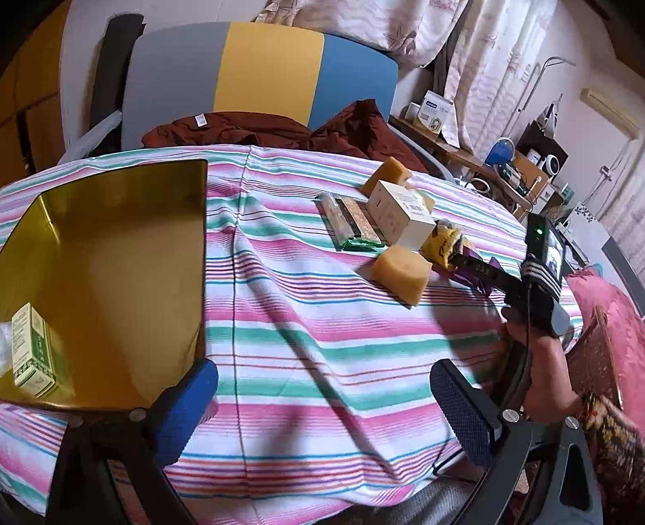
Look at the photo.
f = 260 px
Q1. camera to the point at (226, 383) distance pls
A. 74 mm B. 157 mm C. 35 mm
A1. B.

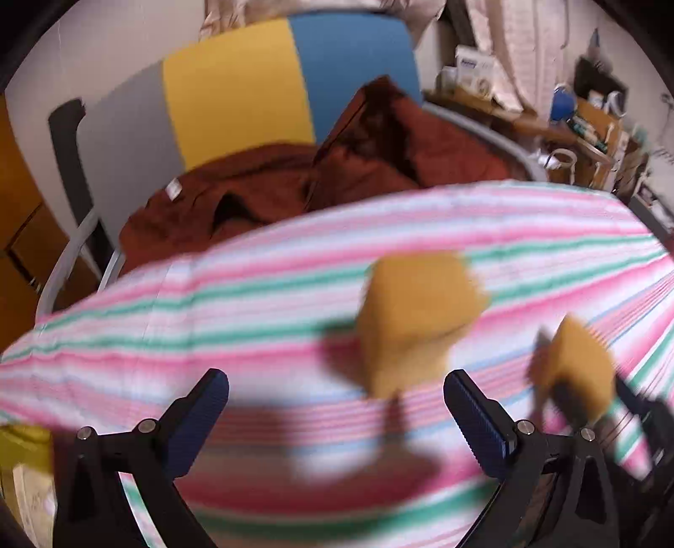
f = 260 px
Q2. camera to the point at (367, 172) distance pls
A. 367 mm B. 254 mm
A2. A.

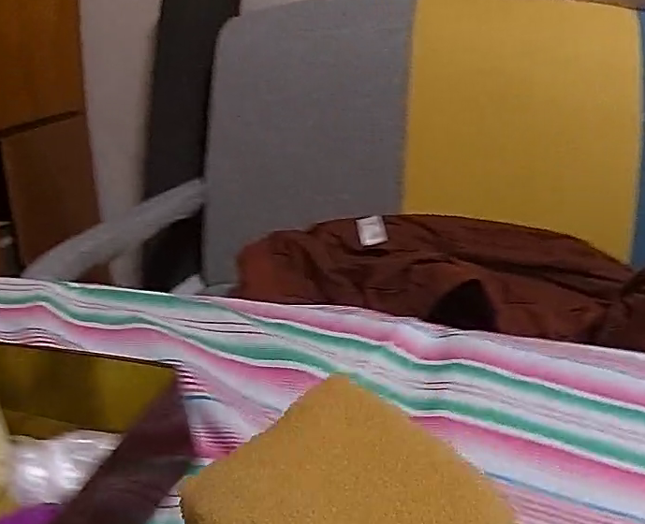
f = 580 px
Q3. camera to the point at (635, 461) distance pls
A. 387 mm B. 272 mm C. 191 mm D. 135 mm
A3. B.

